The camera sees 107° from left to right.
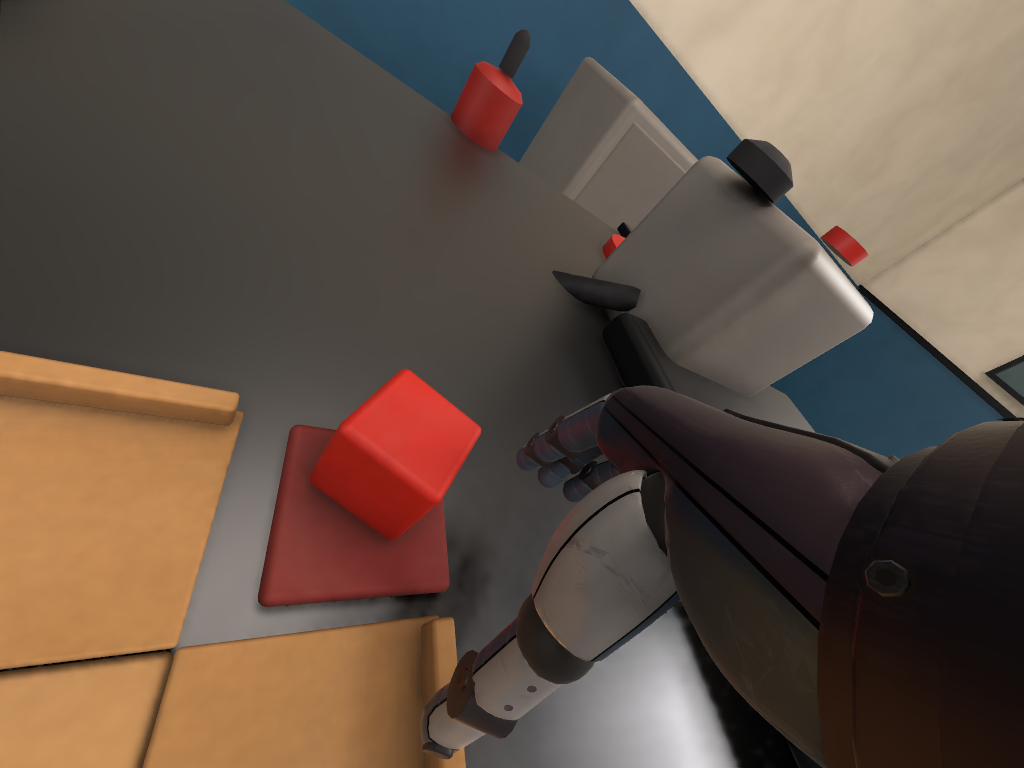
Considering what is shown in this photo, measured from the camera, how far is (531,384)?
1.098 feet

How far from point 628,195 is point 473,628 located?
1.617 metres

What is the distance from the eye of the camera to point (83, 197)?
0.649ft

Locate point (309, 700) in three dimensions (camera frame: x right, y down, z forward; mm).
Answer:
(-69, 107, 127)

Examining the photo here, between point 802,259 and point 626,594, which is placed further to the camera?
point 802,259

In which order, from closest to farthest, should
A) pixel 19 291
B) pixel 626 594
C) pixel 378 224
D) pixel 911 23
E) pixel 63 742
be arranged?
pixel 626 594 < pixel 63 742 < pixel 19 291 < pixel 378 224 < pixel 911 23

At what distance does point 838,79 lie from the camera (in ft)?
7.060

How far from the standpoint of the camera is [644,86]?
1974 millimetres

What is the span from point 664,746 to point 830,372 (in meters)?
4.644

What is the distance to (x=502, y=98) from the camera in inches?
25.26

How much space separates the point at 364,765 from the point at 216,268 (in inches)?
9.77

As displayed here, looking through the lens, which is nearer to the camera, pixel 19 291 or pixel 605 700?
pixel 19 291

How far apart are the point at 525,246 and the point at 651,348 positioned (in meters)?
0.229

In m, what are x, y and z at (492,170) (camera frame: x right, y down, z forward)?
(-0.034, -0.367, 0.647)

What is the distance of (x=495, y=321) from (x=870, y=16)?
3.058 metres

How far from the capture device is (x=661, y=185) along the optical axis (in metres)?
1.464

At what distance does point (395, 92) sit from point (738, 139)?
2.521 m

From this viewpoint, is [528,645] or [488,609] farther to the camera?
[488,609]

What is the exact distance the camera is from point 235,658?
0.406 feet

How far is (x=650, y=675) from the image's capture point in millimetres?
226

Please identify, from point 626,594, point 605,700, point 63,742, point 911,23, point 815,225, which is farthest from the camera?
point 815,225

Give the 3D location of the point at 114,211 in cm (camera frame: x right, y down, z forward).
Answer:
(-21.5, -9.3, 20.3)

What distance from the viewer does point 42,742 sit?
9.7 centimetres
